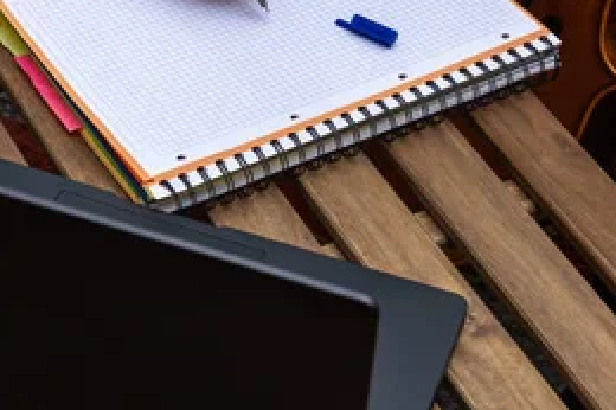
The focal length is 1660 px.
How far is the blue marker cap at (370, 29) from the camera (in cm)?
108.0
